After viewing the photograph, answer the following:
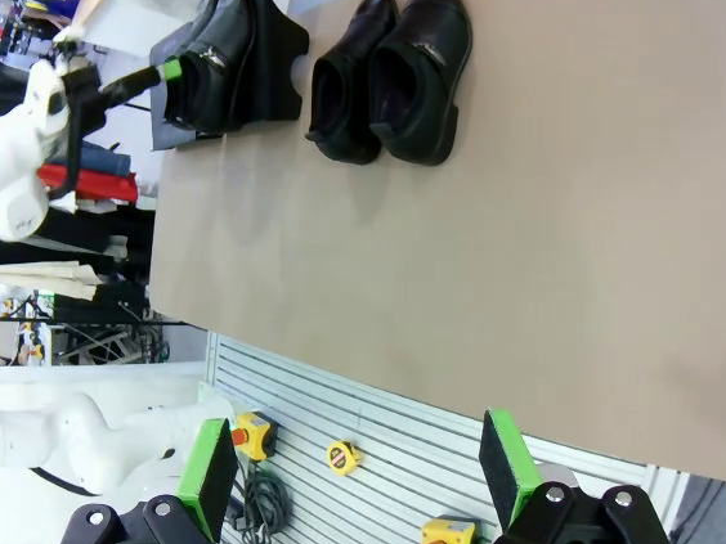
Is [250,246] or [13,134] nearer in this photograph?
[13,134]

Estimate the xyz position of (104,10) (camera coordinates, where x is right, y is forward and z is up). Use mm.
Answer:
(-1993, 2873, 2075)

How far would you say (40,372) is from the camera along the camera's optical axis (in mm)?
1675

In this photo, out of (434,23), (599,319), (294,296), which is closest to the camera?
(599,319)

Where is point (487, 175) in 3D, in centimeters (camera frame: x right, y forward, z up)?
(14.0, 51.0, 10.9)

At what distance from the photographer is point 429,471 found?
68.6 cm

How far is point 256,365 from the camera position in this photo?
0.99 metres

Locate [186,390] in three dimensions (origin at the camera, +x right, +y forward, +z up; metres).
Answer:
(-0.845, 2.085, -0.562)

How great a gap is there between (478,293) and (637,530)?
0.43m

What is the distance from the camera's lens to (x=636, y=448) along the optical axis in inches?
14.82

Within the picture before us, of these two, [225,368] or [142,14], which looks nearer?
[225,368]

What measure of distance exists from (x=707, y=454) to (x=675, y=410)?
5.7 centimetres

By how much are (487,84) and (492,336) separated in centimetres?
29.2

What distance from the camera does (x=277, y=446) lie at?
92.7cm

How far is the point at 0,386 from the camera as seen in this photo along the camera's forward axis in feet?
4.62

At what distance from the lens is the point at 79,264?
170.5 centimetres

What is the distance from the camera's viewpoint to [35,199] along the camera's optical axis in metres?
0.49

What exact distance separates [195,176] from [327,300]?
1.601ft

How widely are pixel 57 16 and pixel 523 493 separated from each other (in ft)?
19.66

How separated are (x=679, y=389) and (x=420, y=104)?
38.9cm

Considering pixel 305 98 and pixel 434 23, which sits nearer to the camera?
pixel 434 23

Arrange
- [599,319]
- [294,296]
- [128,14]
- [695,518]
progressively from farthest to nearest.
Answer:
[128,14], [695,518], [294,296], [599,319]

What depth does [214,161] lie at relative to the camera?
90.1cm
